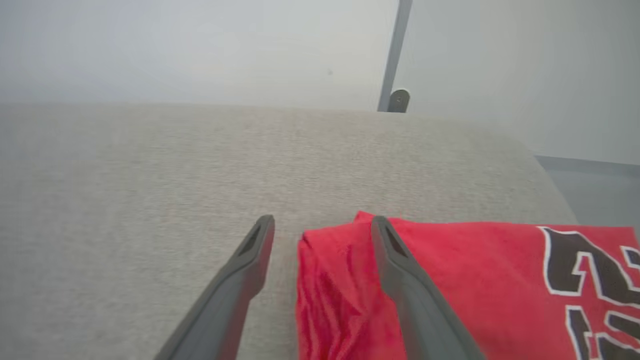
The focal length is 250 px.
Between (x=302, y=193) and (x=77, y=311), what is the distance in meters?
0.18

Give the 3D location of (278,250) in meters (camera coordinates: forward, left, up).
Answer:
(0.183, 0.030, -0.038)

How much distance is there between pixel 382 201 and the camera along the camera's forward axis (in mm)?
214

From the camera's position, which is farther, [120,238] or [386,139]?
[386,139]

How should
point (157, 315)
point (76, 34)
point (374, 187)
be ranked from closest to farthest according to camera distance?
point (157, 315) < point (374, 187) < point (76, 34)

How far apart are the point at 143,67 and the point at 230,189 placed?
41.8cm

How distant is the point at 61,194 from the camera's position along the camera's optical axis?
234 millimetres

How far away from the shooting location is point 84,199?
22.8 cm

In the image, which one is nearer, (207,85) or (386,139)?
(386,139)

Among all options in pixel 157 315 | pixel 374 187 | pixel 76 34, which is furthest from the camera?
pixel 76 34

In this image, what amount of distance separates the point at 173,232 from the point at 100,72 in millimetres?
489

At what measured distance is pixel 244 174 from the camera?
0.24 m

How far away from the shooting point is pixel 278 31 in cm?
42.0

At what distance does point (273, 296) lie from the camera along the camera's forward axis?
16.2 cm

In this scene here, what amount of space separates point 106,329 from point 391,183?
0.781 ft

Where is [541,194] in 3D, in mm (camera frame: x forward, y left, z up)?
(227, -209, 5)

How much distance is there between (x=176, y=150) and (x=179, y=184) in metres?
0.06

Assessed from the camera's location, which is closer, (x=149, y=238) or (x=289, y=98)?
(x=149, y=238)

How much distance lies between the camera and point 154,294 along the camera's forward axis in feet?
0.55

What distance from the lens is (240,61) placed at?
456mm

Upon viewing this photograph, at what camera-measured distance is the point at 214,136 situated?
29.4 cm

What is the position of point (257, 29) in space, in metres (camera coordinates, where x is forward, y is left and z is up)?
(0.417, 0.106, 0.290)
